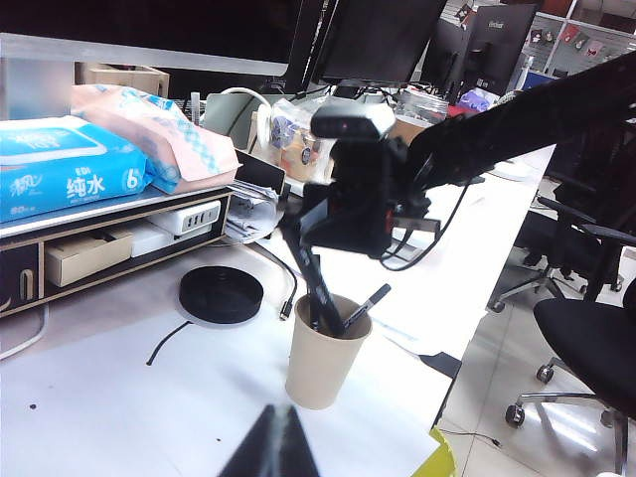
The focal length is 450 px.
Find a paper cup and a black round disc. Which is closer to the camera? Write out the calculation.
Paper cup: pixel (321, 360), depth: about 39.6 cm
Black round disc: pixel (224, 295), depth: about 55.4 cm
Depths: 39.6 < 55.4
Closer to the camera: paper cup
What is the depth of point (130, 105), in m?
0.53
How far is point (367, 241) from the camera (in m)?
0.39
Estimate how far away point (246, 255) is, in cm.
66.9
